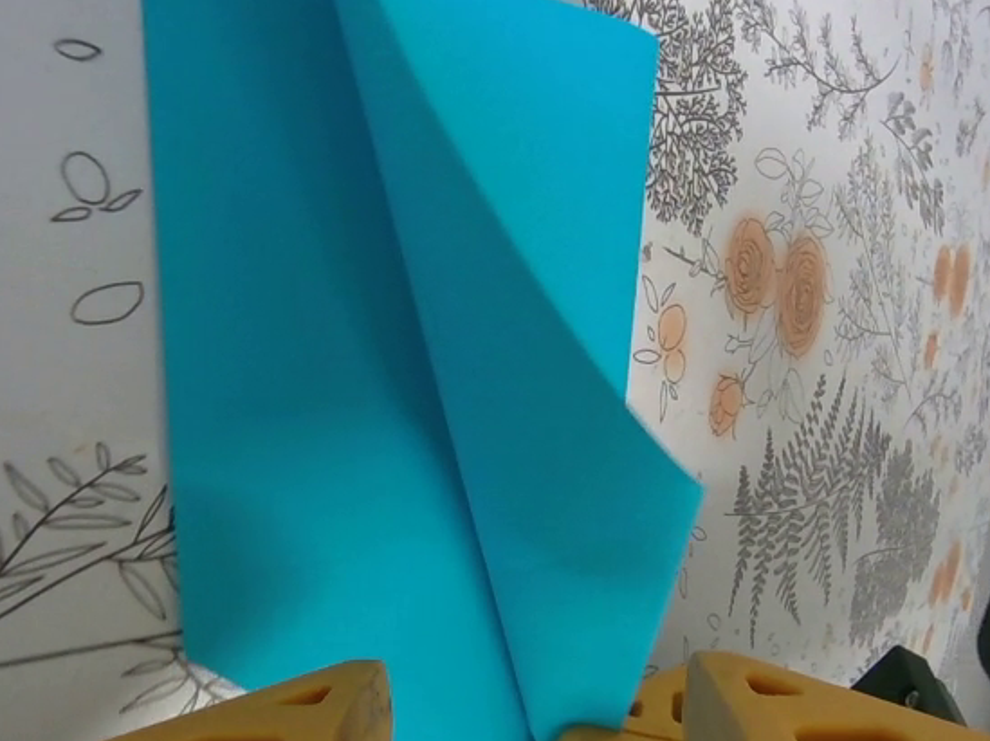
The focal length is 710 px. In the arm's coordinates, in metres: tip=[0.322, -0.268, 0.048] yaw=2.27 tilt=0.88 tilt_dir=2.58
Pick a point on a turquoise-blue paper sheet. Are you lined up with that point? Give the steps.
Turquoise-blue paper sheet: at (404, 408)
Spot straight below the gripper: (374, 611)
Offset right in the picture ≈ 0.008 m
Offset up in the picture ≈ 0.033 m
Picture right, in the arm's axes = (cos(yaw), sin(yaw)) = (cos(2.27), sin(2.27)) = (-0.644, 0.765)
Picture up, in the arm's axes = (-sin(yaw), cos(yaw)) = (-0.765, -0.644)
Move = offset right × picture right + offset up × picture up = 0.008 × (-0.644, 0.765) + 0.033 × (-0.765, -0.644) = (-0.030, -0.015) m
Goal = tip + move = (0.322, -0.268) + (-0.030, -0.015) = (0.292, -0.283) m
Distance to move = √((-0.030)² + (-0.015)²) = 0.034 m
Lined up (within 0.02 m)? 0.034 ≥ 0.02, so no
